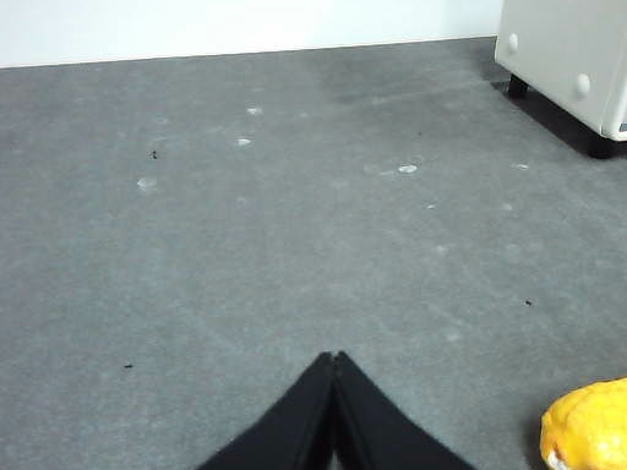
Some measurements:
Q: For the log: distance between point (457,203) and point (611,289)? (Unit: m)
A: 0.122 metres
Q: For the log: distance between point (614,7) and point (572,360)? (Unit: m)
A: 0.274 metres
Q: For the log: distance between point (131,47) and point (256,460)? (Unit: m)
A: 0.692 metres
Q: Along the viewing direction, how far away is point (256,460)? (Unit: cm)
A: 8.2 centimetres
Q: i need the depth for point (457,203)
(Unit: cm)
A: 40.5 centimetres
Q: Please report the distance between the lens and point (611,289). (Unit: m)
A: 0.321 metres
